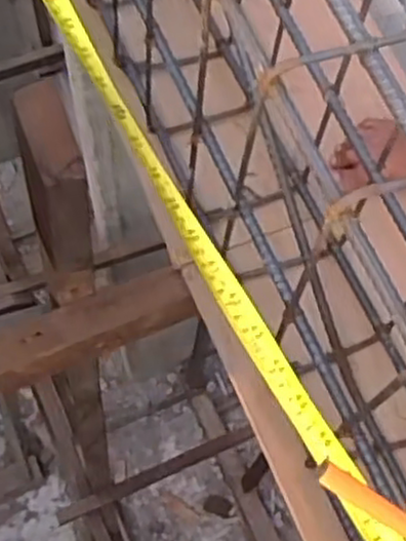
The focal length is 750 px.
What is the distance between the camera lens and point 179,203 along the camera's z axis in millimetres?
486

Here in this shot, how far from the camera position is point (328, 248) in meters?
0.841

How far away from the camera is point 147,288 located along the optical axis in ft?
2.734

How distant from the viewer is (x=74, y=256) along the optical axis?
2.320ft

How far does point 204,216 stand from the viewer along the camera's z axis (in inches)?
33.31

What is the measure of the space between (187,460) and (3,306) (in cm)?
62.5

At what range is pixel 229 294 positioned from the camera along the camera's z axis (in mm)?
462

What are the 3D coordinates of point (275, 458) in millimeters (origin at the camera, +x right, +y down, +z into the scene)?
(78, 203, 795)

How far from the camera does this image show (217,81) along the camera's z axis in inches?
37.68

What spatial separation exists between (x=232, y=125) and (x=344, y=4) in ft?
1.230

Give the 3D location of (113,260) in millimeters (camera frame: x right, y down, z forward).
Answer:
(-245, -26, 2071)

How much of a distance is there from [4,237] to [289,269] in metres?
1.191

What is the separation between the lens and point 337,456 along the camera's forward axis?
0.409m

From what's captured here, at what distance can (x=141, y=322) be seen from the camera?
828 millimetres

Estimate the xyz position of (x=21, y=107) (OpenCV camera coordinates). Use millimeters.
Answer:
(-142, -126, 601)
